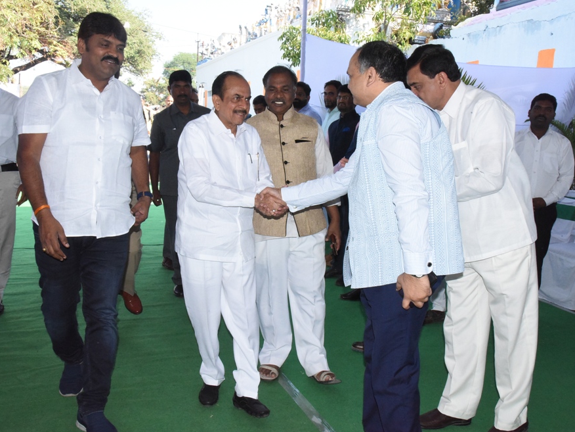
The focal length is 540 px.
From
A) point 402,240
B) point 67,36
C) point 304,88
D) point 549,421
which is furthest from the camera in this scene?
point 67,36

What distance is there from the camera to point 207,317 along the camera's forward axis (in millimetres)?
2954

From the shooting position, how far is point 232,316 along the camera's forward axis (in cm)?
297

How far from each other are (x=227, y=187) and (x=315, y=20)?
1182 cm

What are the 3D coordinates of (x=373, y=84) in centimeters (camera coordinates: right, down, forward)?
(35, -54, 223)

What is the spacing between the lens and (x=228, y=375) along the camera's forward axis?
351 centimetres

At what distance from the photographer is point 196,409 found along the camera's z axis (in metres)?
3.04

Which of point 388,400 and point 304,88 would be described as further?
point 304,88

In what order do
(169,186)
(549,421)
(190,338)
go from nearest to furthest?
(549,421)
(190,338)
(169,186)

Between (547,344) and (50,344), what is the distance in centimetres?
370

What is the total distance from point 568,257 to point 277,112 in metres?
3.46

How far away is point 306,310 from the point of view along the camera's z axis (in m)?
3.42

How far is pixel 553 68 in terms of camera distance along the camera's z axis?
7149 millimetres

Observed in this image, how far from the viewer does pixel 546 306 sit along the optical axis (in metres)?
5.21

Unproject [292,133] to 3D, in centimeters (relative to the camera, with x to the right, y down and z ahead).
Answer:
(3, -51, 335)

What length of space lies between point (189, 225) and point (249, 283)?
0.46 metres

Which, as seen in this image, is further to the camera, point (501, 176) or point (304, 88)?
point (304, 88)

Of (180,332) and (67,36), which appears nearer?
(180,332)

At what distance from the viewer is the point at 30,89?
2454 mm

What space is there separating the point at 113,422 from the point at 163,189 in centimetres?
280

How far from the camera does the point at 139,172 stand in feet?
9.72

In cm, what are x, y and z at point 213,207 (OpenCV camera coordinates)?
(-39, -5, 285)

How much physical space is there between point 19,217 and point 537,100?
838 cm
